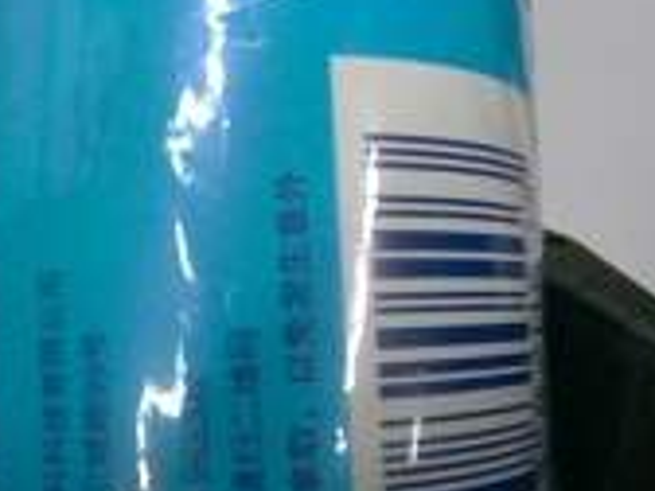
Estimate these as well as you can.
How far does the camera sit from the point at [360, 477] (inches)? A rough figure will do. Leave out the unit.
3
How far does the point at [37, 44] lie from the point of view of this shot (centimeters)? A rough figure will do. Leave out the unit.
7
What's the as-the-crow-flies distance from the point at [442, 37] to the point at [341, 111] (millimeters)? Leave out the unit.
12
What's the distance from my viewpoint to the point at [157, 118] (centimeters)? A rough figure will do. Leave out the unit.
7
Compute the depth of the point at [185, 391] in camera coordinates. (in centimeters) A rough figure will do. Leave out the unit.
7
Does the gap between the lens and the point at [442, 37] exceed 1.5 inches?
yes
